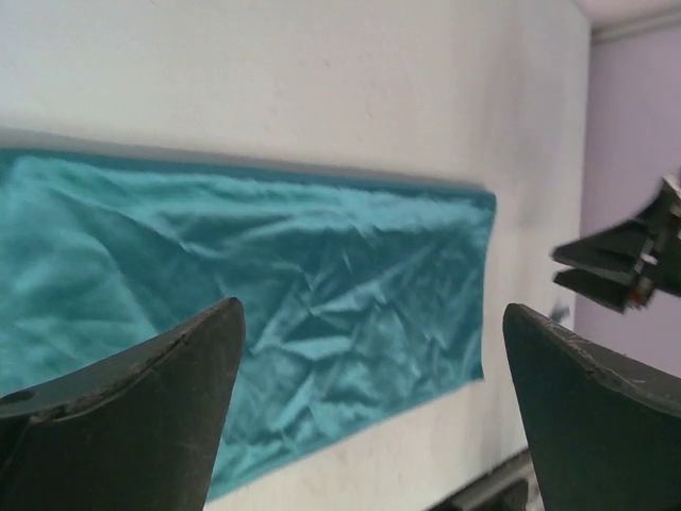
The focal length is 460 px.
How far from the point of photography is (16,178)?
25.0 cm

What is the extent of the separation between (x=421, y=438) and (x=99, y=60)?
45.4 centimetres

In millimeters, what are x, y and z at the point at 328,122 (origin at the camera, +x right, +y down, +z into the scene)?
(-9, -112, 390)

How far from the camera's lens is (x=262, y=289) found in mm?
357

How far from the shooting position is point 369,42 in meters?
0.417

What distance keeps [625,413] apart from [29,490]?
9.0 cm

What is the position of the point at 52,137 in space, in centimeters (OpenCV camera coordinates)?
(-15.8, -6.5, 26.4)

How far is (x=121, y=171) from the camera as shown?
284 mm

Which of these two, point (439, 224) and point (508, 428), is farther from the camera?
point (508, 428)

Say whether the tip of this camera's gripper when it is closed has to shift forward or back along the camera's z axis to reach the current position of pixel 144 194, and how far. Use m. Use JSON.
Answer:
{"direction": "forward", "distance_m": 0.145}

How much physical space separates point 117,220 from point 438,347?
35.6cm

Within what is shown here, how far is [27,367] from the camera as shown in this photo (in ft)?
0.857

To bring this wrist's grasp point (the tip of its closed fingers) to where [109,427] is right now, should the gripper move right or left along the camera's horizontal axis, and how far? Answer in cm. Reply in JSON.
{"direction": "left", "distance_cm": 4.8}

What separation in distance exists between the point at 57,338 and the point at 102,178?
9.5 cm

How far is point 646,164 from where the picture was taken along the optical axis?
0.727m

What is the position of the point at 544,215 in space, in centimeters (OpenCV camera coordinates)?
(31.2, -6.1, 67.5)

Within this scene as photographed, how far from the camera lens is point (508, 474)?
0.633m

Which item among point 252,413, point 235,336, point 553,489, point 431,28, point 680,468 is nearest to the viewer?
point 680,468

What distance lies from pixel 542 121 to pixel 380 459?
51.7 centimetres

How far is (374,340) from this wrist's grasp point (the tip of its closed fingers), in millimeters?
298

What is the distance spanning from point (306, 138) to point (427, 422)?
336mm

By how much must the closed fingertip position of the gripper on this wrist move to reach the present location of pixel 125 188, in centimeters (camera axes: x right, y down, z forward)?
(-13.9, -5.9, 13.7)

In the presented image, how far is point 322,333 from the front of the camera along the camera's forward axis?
0.397 metres

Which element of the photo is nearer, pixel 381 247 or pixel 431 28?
pixel 381 247

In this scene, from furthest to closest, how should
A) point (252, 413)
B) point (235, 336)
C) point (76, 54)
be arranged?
point (252, 413), point (76, 54), point (235, 336)

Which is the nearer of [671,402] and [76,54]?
[671,402]

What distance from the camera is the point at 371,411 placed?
443 mm
